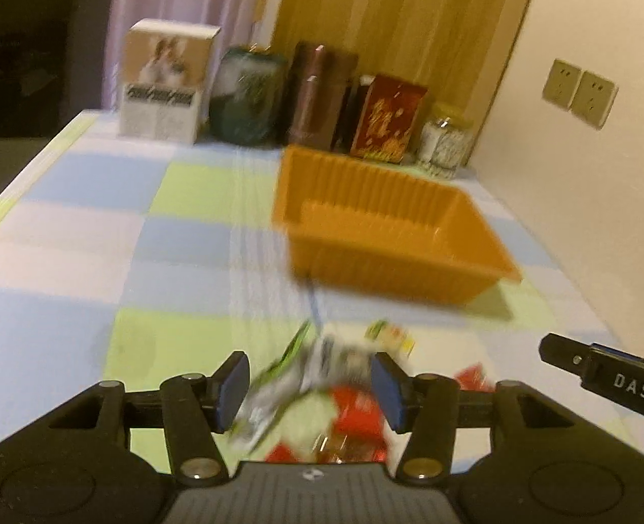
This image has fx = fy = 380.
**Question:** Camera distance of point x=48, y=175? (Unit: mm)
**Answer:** Somewhere near 396 mm.

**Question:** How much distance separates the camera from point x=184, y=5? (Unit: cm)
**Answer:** Somewhere near 111.5 cm.

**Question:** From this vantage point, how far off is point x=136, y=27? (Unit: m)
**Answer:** Close to 0.427 m.

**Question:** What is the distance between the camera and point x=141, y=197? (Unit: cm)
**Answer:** It's roughly 41.5 cm from the lens.

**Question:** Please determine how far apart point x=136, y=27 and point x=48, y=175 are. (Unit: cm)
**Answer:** About 24.7 cm.

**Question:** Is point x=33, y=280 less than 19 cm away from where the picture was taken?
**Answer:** nope

